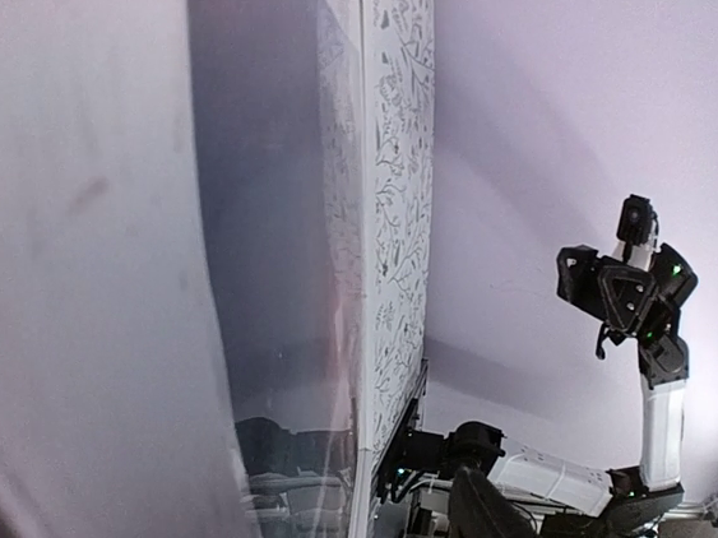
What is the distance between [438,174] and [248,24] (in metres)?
0.56

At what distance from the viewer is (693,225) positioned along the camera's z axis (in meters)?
0.59

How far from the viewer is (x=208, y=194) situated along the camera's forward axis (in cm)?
16.8

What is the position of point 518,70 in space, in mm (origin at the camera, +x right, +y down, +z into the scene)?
(262, -324, 630)

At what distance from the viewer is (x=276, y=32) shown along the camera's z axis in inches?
7.78

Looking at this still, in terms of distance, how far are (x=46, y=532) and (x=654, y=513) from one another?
700 mm

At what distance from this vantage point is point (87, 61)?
0.10 metres

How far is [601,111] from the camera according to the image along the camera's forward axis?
602 mm

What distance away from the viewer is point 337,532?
39.2 cm

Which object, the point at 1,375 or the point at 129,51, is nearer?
the point at 1,375

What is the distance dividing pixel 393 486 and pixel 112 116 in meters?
0.60

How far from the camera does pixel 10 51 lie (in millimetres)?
77

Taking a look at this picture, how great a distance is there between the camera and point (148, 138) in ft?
0.43

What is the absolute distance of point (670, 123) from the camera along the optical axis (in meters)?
0.57

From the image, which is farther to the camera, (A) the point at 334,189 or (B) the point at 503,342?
(B) the point at 503,342

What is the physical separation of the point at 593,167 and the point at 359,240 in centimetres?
49.1

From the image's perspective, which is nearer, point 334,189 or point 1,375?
point 1,375

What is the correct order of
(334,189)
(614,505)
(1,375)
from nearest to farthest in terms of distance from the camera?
1. (1,375)
2. (334,189)
3. (614,505)

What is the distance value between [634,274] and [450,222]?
361mm

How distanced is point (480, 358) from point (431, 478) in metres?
0.25

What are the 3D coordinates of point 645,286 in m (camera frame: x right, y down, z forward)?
(0.298, 0.017, 0.385)

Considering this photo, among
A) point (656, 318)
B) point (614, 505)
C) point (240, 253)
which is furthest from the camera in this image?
point (614, 505)

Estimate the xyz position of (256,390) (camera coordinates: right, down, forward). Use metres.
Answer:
(-0.054, 0.065, 0.222)
